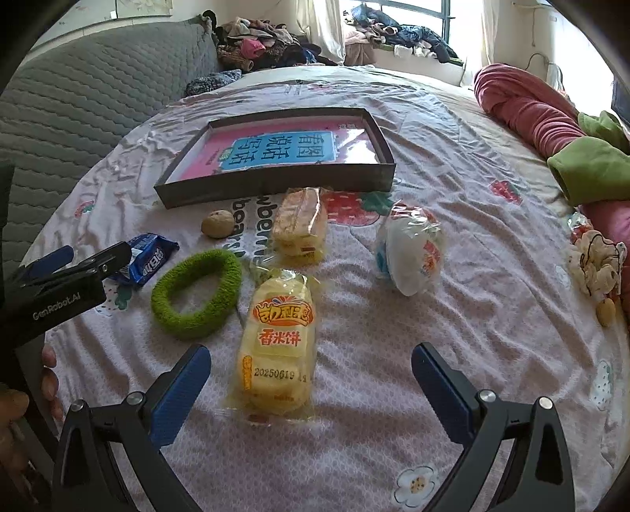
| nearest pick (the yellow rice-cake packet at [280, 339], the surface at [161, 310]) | yellow rice-cake packet at [280, 339] |
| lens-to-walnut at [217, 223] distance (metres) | 0.22 |
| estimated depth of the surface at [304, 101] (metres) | 0.46 |
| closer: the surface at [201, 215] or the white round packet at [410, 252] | white round packet at [410, 252] |
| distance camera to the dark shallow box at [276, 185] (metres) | 0.26 |
